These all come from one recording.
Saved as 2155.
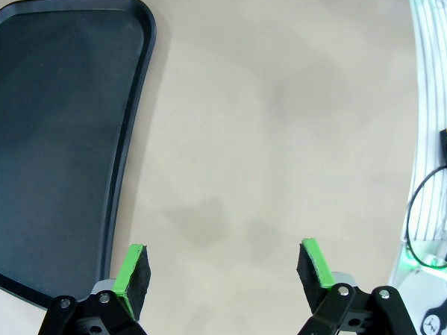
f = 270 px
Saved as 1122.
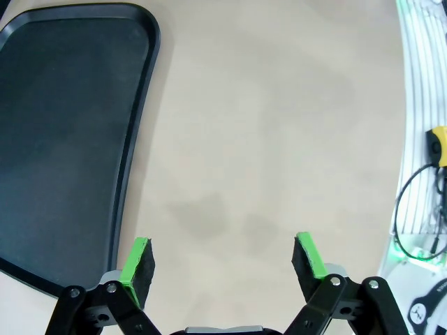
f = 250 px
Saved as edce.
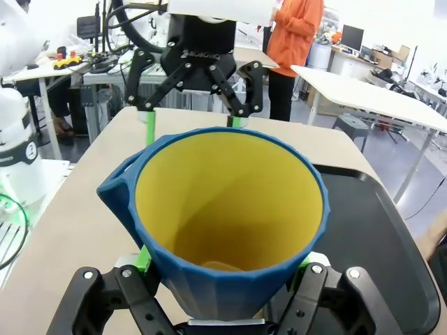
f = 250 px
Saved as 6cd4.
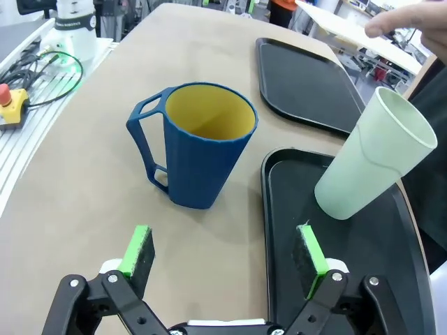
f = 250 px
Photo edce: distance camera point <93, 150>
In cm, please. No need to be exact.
43 centimetres
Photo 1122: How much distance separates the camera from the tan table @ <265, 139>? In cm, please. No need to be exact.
25 centimetres
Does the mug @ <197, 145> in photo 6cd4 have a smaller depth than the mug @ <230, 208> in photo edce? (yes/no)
No
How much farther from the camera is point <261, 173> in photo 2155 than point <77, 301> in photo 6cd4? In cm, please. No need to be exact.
18 centimetres
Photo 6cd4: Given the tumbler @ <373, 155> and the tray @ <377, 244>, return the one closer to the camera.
The tumbler
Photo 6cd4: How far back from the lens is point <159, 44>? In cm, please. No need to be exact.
49 centimetres
